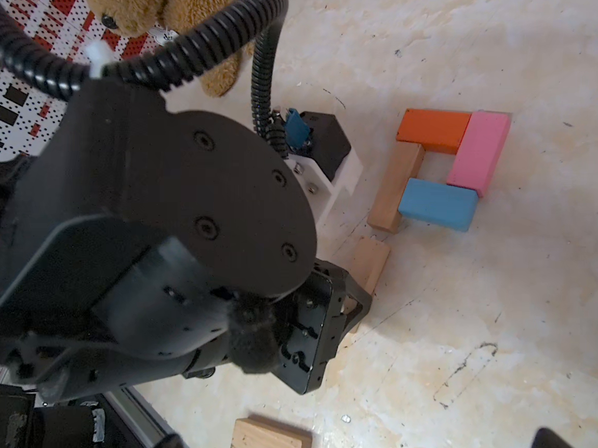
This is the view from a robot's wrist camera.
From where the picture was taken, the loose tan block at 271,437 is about 0.293 metres away.
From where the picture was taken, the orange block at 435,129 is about 0.296 metres away.
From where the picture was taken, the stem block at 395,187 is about 0.303 metres away.
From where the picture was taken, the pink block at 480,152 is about 0.272 metres away.
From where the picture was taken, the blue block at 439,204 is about 0.277 metres away.
